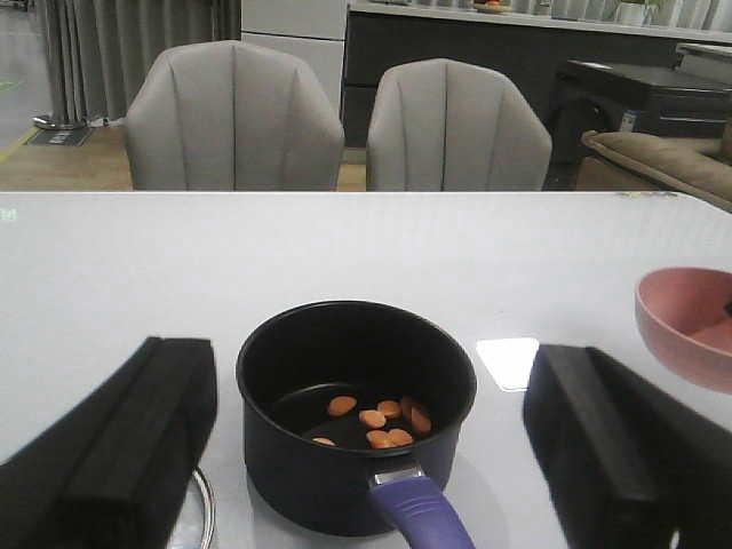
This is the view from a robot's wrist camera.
**The pot at [356, 418] vs pixel [92, 458], which is nearer the lens?**
pixel [92, 458]

**Tell me the distance between the camera and pixel [461, 189]. (in metres) Just the number.**
1.446

**Check which of pixel [272, 61] and pixel [100, 376] is farther from the camera.**
pixel [272, 61]

**Depth reading at pixel [140, 146]? (in metres) Just the number.**
1.173

